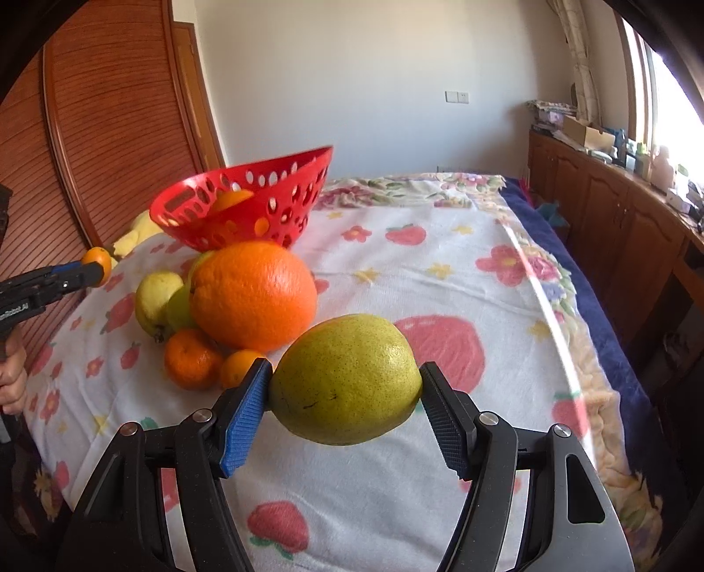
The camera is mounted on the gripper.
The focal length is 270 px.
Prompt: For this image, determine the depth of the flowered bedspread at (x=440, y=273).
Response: Around 24.6 centimetres

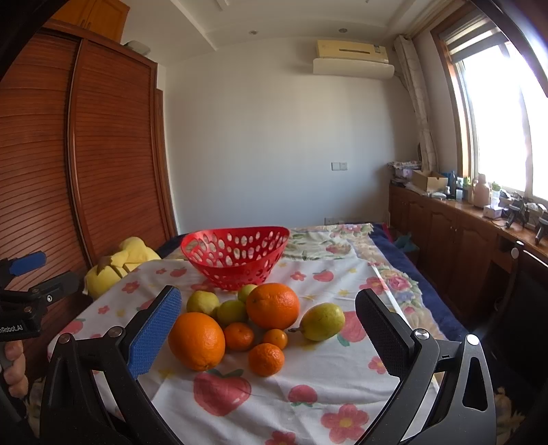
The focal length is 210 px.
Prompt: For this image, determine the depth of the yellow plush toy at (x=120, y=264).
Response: Around 68.3 centimetres

